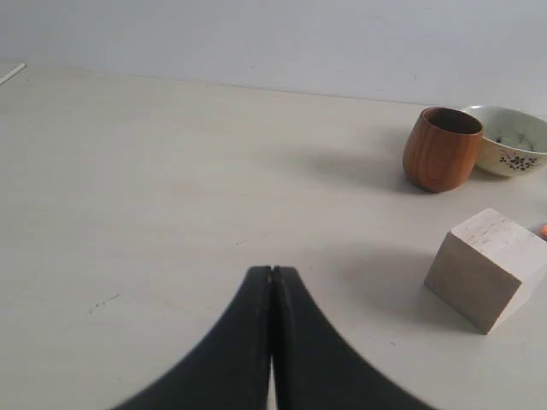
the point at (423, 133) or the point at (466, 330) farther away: The point at (423, 133)
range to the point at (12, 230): 14.9 inches
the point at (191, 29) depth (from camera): 25.0 inches
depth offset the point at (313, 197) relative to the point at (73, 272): 4.1 inches
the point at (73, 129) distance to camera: 20.8 inches
